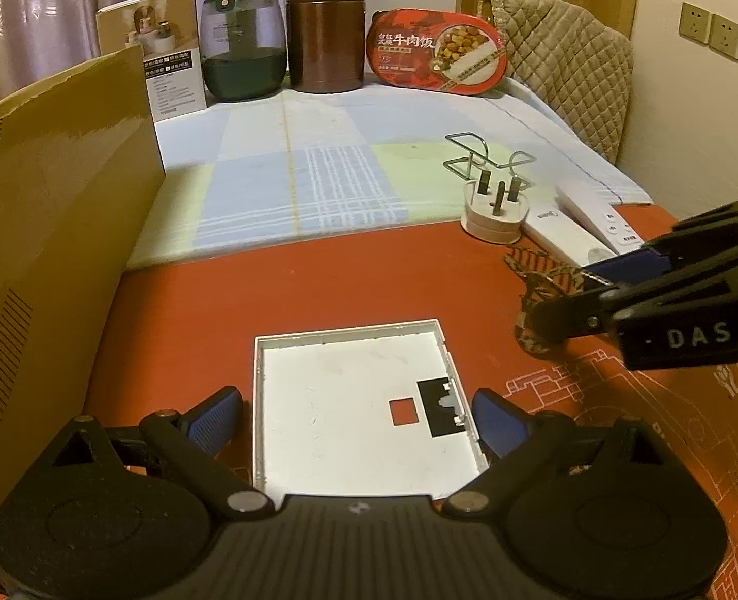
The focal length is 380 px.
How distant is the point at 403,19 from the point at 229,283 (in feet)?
1.599

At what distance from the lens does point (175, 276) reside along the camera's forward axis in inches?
8.34

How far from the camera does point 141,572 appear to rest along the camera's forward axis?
37 millimetres

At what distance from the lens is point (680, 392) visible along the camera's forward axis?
15.8 centimetres

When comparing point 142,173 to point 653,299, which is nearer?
point 653,299

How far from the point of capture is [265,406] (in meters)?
0.153

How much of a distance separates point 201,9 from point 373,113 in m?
0.284

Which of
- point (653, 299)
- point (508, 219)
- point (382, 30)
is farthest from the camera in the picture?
point (382, 30)

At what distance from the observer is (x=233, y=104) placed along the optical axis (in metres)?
0.450

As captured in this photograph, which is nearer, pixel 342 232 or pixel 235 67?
pixel 342 232

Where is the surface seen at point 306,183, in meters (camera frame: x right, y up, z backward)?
(-0.050, 0.093, -0.289)

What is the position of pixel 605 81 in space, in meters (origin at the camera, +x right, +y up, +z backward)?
(0.510, 0.468, -0.597)

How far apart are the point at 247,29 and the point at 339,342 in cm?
45.7

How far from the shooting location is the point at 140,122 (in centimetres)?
23.4

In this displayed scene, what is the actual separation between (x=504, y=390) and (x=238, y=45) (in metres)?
0.503

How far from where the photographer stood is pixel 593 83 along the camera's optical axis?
1.966ft

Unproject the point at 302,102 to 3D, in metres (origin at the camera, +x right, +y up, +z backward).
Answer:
(-0.085, 0.257, -0.443)

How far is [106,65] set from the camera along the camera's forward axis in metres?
0.162

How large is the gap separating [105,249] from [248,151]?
191 mm

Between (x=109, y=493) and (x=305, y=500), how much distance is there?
0.124 feet

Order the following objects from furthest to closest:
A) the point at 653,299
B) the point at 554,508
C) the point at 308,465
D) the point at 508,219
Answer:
the point at 508,219 > the point at 308,465 > the point at 653,299 > the point at 554,508

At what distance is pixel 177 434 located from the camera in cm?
8.1

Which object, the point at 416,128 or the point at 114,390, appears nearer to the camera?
the point at 114,390
